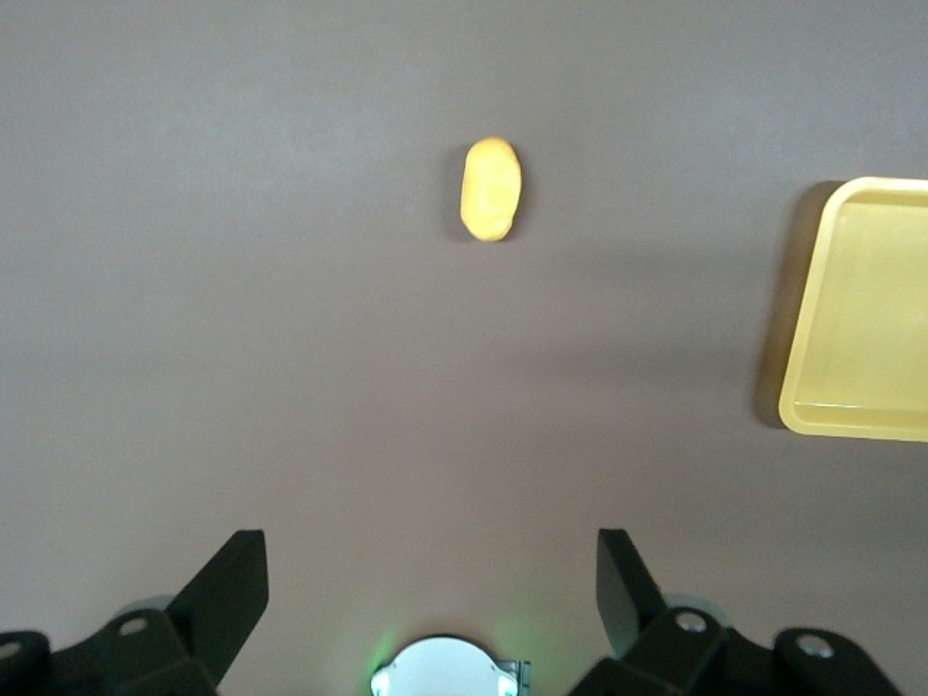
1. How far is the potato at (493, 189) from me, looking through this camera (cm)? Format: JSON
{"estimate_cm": 50.2}
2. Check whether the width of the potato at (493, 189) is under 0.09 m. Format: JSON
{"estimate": true}
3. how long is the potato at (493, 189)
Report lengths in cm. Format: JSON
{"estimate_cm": 9.2}
